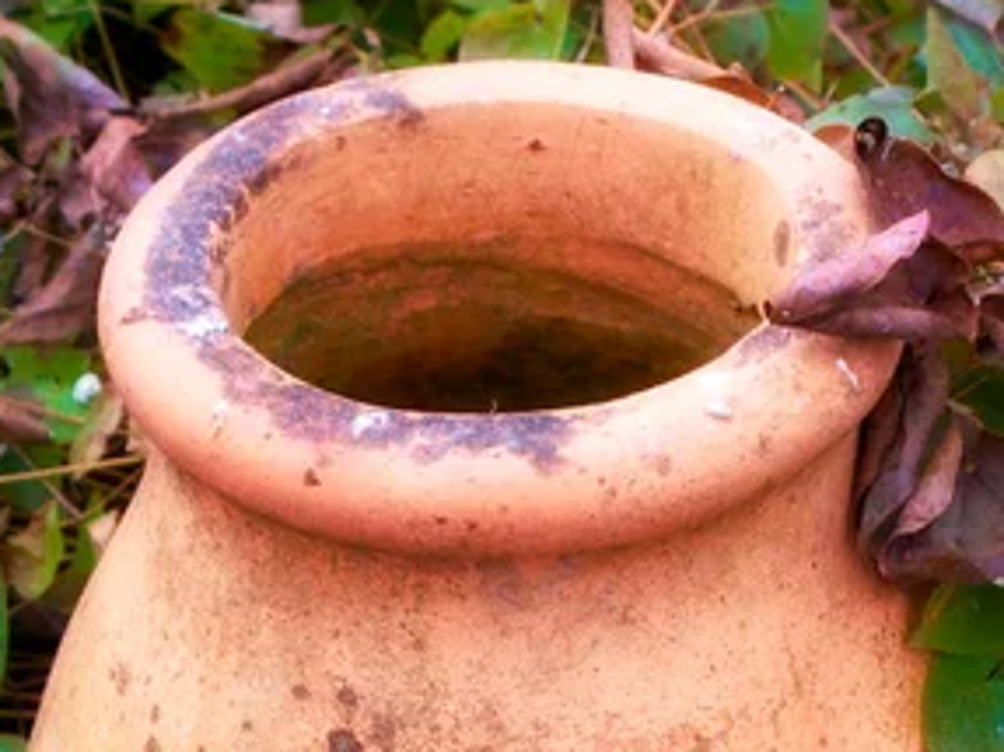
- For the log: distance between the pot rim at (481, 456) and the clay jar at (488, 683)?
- 5.6 cm
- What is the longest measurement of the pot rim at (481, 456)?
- 18.0 cm
